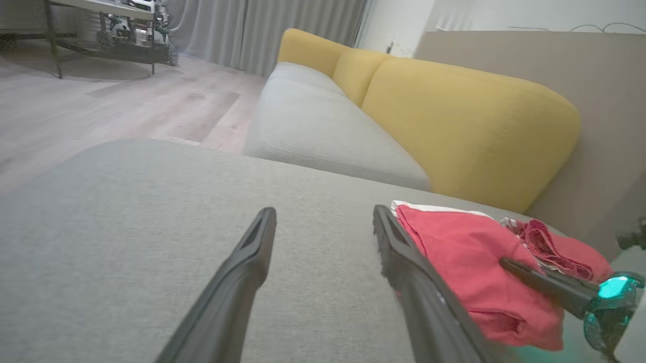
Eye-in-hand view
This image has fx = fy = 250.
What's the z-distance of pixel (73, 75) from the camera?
about 138.9 cm
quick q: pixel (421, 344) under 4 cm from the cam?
no
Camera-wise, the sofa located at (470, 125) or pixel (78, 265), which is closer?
pixel (78, 265)
